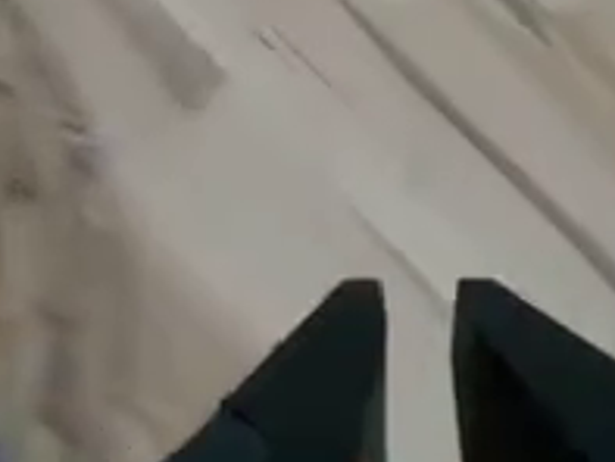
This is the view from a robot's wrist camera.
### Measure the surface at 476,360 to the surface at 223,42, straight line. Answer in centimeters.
23.2 cm

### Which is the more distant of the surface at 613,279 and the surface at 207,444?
the surface at 613,279

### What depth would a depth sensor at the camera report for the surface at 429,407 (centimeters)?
28.7 cm

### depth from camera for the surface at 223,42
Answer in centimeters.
31.1 cm

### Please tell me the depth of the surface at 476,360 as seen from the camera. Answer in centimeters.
9.4 cm

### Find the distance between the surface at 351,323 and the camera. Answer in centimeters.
9.4 cm

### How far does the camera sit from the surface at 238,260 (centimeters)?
29.6 cm

